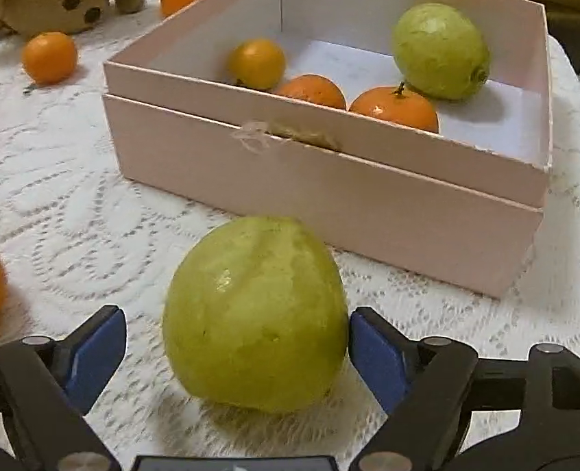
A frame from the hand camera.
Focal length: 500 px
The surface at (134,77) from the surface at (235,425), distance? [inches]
5.9 inches

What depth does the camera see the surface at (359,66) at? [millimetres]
343 millimetres

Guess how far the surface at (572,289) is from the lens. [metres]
0.204 metres

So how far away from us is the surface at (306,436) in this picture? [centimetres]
16.3 centimetres

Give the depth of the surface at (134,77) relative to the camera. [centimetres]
20.9 centimetres

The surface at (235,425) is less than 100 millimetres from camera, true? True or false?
false

